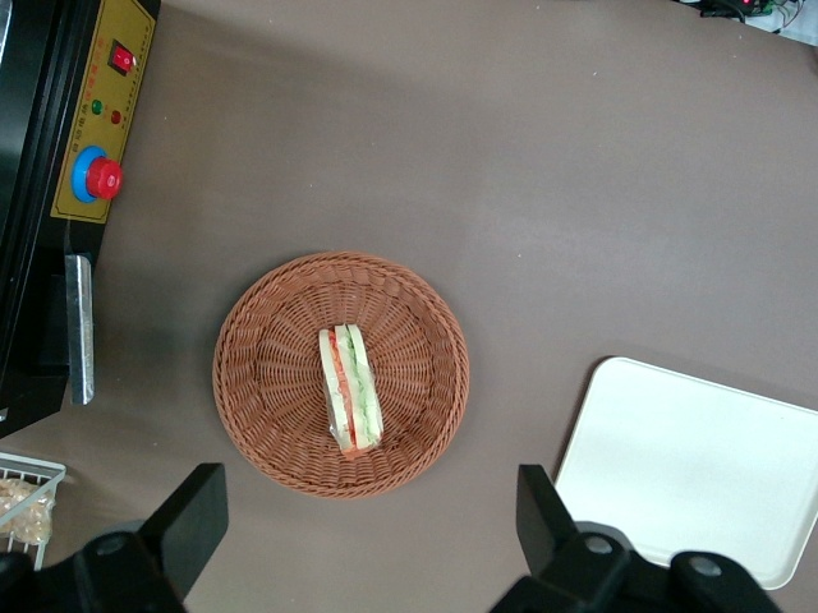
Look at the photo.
How far is the sandwich near (349, 390) from where the picture was taken? In mm, please. Answer in a sentence.
I'd say 535 millimeters.
Quick one: lateral offset from the jaws to the sandwich near (349, 390)? In mm, please. Tell me briefly.
Roughly 54 millimeters left.
